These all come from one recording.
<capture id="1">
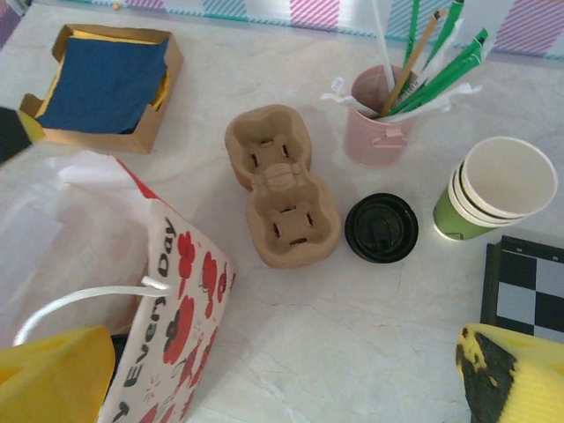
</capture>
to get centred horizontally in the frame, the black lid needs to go left.
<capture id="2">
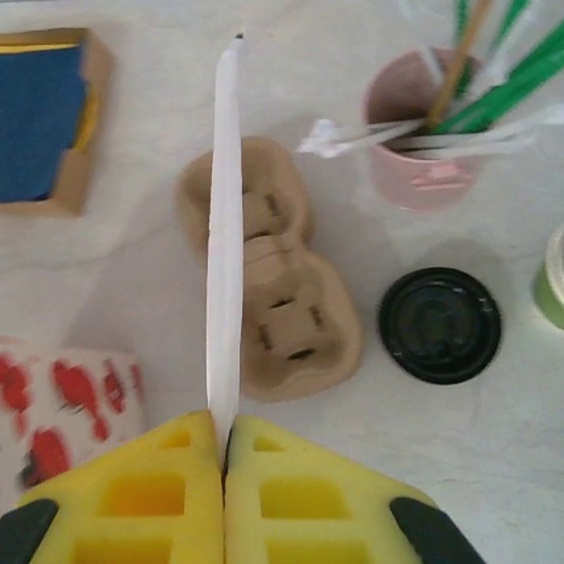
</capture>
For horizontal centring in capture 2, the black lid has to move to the left.
